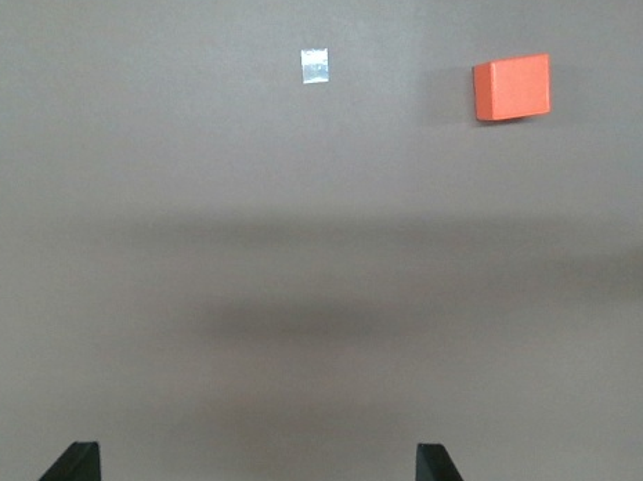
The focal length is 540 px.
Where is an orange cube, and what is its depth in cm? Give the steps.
Location: (512, 87)
Edges: (510, 58), (515, 118)
Size in the image = sqrt((515 - 510)^2 + (118 - 58)^2) = 60 px
Real size ≈ 5.0 cm
Depth = focal length * real size / size in the image = 540 * 5.0 / 60 = 45.0 cm
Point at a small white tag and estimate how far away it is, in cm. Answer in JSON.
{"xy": [314, 60], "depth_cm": 49.7}
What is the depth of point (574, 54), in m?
0.491
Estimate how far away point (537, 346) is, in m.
0.563
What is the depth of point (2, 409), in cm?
59.5
